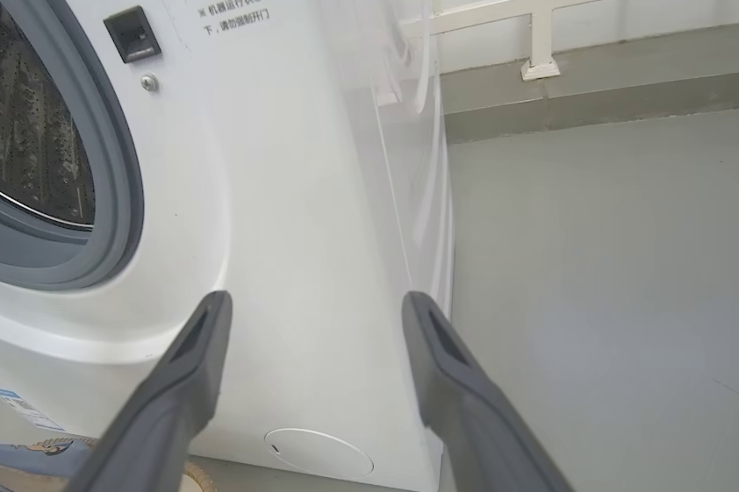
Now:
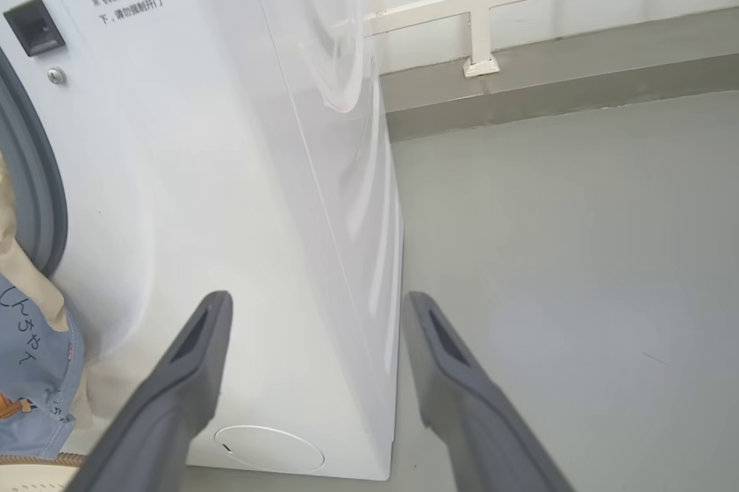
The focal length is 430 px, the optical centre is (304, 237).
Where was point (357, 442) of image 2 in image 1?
[408, 452]
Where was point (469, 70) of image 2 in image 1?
[527, 73]
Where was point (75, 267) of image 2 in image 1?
[148, 266]
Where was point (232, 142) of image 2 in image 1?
[323, 154]
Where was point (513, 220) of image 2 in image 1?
[573, 231]
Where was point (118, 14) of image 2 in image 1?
[223, 25]
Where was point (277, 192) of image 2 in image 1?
[363, 204]
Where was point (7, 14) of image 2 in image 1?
[107, 21]
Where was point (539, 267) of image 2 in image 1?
[600, 282]
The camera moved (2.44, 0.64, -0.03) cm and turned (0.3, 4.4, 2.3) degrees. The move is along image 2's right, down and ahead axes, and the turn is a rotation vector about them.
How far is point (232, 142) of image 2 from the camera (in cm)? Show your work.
Match in image 1: (323, 154)
Lens distortion: small
Corrected for the turn = (323, 154) rotated by (-0.3, -4.4, -2.3) degrees = (287, 156)
Disparity in x = 287 - 232 = 55 px
Pixels from centre = 287 - 304 = -17 px
Depth = (focal length × move right - pixels from centre × move ahead) / disparity = (430 × 2.44 - (-17) × (-0.03)) / 55 = (1049.2 - 0.51) / 55 = 1048.69 / 55 = 19.1 cm
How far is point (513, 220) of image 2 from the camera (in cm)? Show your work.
Match in image 1: (573, 231)
Lens distortion: small
Corrected for the turn = (573, 231) rotated by (-0.3, -4.4, -2.3) degrees = (529, 224)
Disparity in x = 529 - 513 = 16 px
Pixels from centre = 529 - 304 = 225 px
Depth = (focal length × move right - pixels from centre × move ahead) / disparity = (430 × 2.44 - 225 × (-0.03)) / 16 = (1049.2 - (-6.75)) / 16 = 1055.95 / 16 = 66.0 cm
